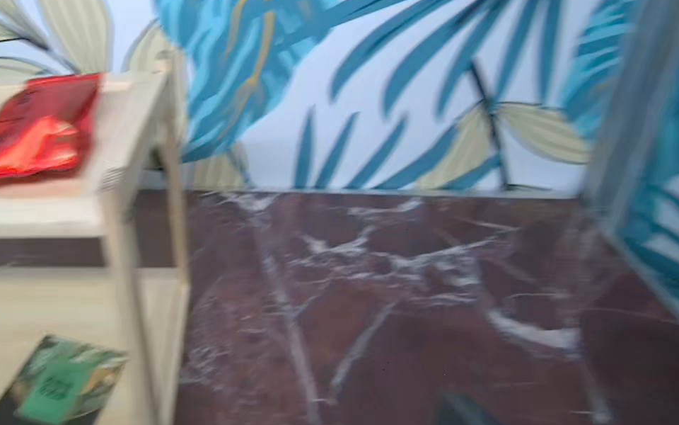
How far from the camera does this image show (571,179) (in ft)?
2.319

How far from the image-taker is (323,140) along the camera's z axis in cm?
62.8

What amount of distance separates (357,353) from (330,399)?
0.164 feet

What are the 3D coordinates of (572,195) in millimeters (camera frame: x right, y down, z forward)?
(281, -28, 719)

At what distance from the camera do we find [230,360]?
0.416 metres

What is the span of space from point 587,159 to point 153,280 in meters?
0.547

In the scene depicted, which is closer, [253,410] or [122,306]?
[122,306]

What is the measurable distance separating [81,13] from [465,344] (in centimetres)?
51.2

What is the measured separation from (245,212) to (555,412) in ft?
1.079

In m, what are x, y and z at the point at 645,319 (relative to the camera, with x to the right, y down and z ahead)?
(0.252, 0.081, 0.522)

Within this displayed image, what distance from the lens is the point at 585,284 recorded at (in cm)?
55.0

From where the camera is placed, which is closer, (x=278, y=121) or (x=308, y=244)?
(x=308, y=244)

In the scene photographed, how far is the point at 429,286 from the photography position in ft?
1.703

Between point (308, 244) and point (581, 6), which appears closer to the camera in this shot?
point (308, 244)

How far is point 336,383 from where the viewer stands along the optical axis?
417 millimetres

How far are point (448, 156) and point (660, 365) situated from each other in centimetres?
27.8

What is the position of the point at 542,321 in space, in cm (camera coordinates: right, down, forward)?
(16.8, 8.5, 50.5)

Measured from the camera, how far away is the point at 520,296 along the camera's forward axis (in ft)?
1.721

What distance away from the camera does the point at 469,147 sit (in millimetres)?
663

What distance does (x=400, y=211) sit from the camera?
61.2 cm

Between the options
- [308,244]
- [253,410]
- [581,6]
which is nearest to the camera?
[253,410]

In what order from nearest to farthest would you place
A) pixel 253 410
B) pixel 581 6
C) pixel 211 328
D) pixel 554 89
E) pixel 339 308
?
pixel 253 410
pixel 211 328
pixel 339 308
pixel 581 6
pixel 554 89

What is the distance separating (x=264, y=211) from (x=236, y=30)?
20.5 centimetres
